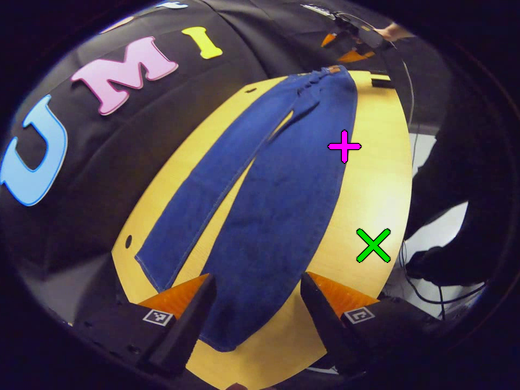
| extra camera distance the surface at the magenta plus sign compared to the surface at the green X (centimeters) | 9.4 |
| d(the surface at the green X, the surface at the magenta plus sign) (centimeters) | 18.6 |
